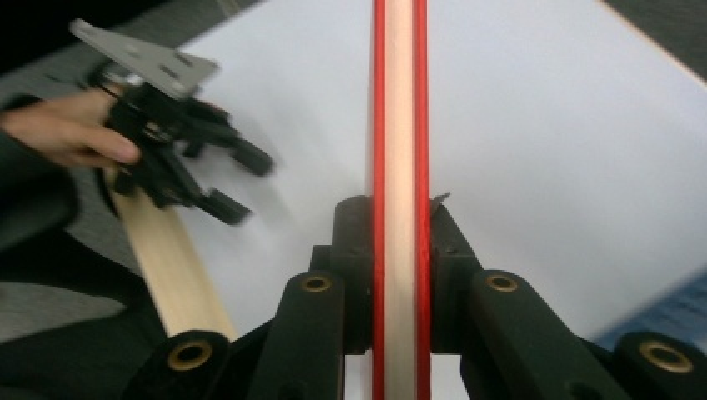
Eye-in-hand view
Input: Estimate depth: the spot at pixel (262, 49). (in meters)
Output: approximately 0.424 m
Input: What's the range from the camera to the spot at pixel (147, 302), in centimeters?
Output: approximately 49.1 cm
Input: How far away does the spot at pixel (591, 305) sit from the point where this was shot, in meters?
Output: approximately 0.301 m
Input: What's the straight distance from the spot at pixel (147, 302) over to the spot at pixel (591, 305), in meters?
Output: approximately 0.517 m
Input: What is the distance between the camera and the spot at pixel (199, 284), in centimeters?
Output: approximately 36.5 cm
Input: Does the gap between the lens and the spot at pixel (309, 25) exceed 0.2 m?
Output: yes
